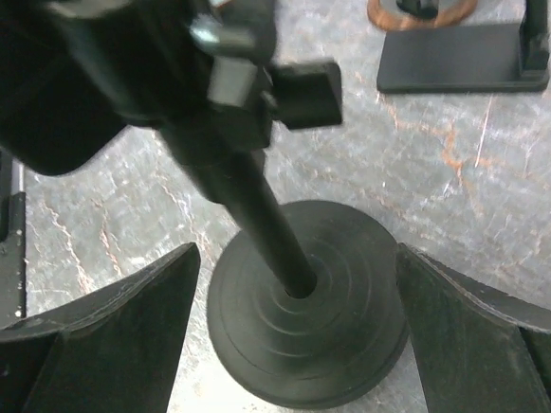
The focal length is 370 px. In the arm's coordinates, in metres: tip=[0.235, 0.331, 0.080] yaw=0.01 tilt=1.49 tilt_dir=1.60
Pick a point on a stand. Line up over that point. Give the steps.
Stand: at (494, 58)
Going straight down, the gripper lands at: (297, 253)
Error right in the image ≈ 0.134 m
Error up in the image ≈ 0.166 m
Image right, in the arm's axes = (cos(yaw), sin(yaw)) = (cos(0.01), sin(0.01)) = (1.000, 0.010)
Image up, in the arm's axes = (-sin(yaw), cos(yaw)) = (-0.010, 1.000)
Move = error right × image right + error up × image up = 0.134 × (1.000, 0.010) + 0.166 × (-0.010, 1.000) = (0.132, 0.167) m
Goal = tip + move = (0.235, 0.331) + (0.132, 0.167) = (0.367, 0.498) m
Length of the move = √(0.132² + 0.167²) = 0.213 m
Lined up before the move (within 0.02 m)? 0.213 ≥ 0.02, so no
